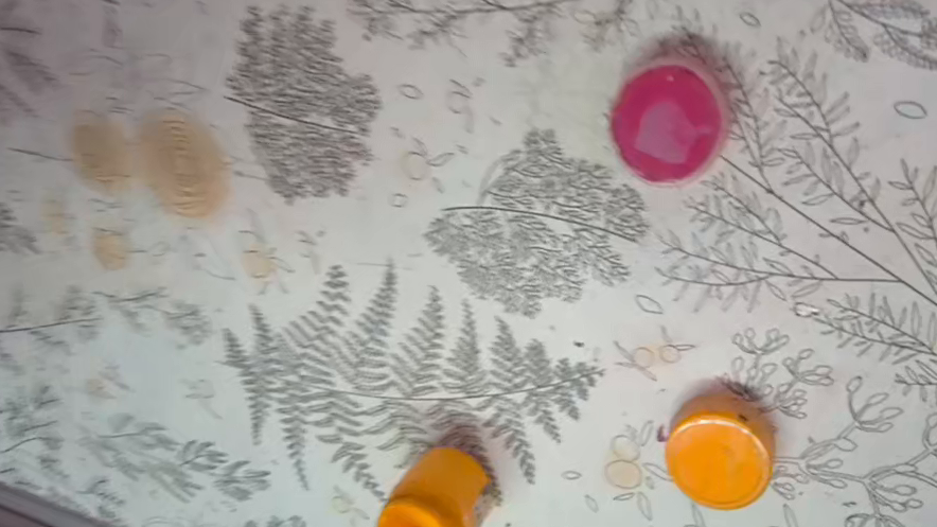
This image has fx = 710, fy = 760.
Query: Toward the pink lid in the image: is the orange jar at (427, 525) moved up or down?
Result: Up
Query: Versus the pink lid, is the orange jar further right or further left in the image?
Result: Left
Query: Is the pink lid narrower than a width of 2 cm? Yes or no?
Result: No
